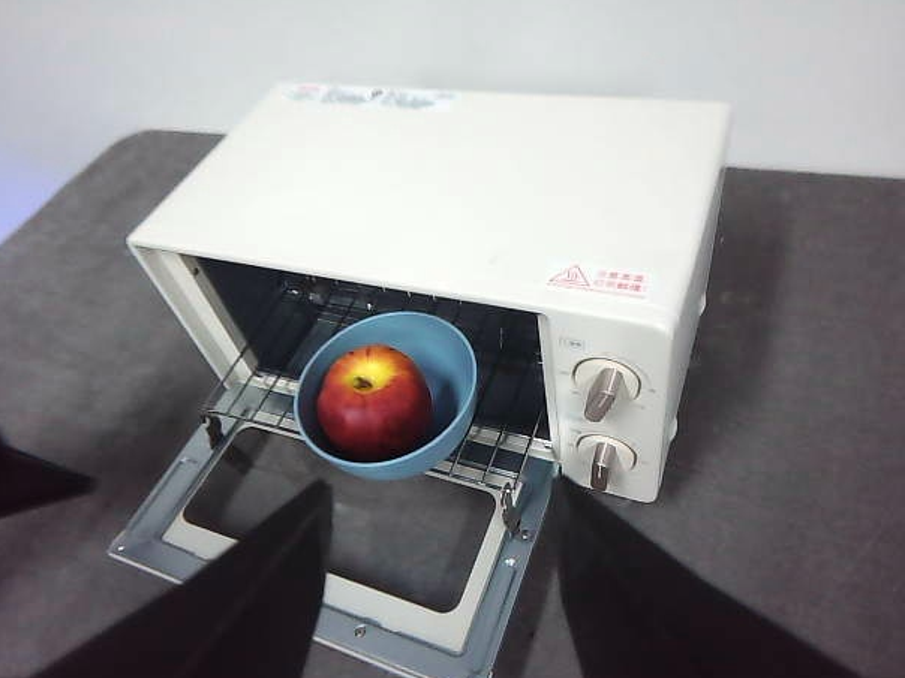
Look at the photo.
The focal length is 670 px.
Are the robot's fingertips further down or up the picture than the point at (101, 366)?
down
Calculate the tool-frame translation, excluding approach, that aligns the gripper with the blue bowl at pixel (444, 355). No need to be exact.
4 mm to the right, 97 mm down
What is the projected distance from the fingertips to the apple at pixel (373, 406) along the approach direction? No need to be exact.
246 mm
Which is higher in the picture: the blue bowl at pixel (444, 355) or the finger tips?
the blue bowl at pixel (444, 355)
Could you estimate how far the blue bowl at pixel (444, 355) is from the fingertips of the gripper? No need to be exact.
315 mm
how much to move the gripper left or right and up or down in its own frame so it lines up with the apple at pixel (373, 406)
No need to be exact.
37 mm to the left, 106 mm down
